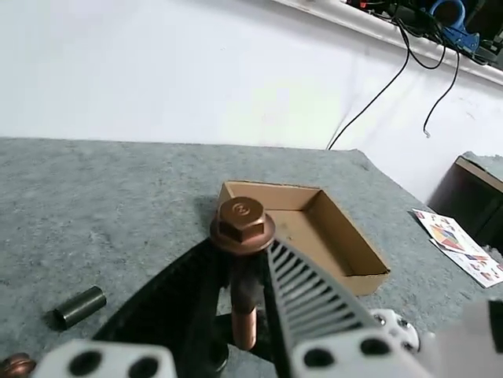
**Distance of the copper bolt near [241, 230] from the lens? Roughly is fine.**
The copper bolt near [241, 230] has a depth from the camera of 4 inches.

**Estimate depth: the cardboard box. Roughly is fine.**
Relative to the camera, the cardboard box sits at a depth of 19 inches.

